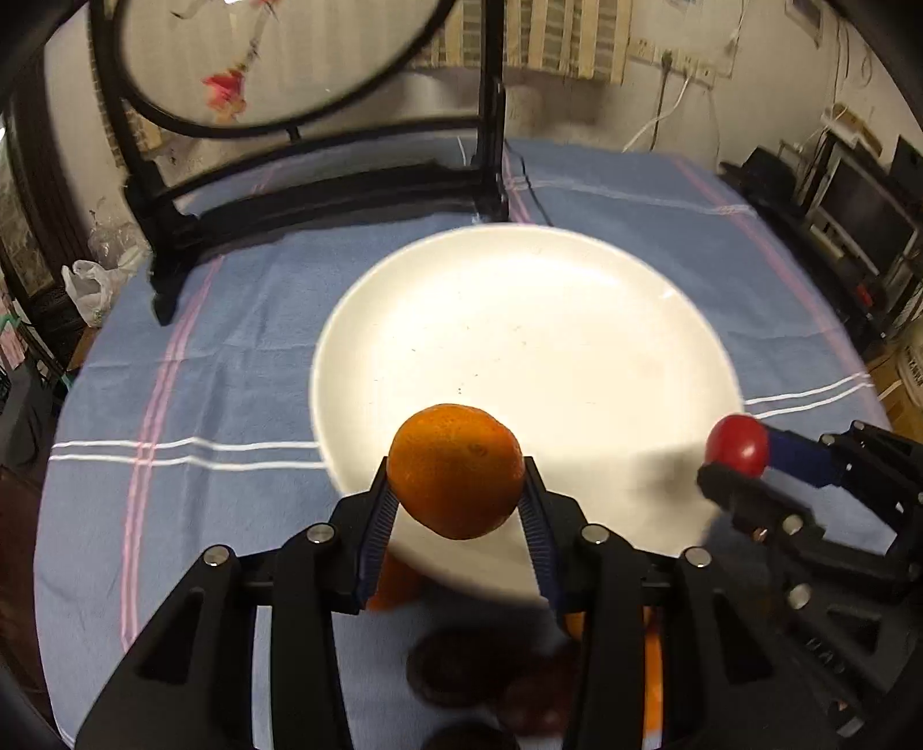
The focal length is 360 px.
depth at the white plate (millimeters) = 236
depth at the orange near [456, 469] (millimeters) = 93
the orange near [456, 469] width across (millimeters) = 41
3D distance between the white plate near [546, 329] and the orange near [456, 469] (millimeters) = 166
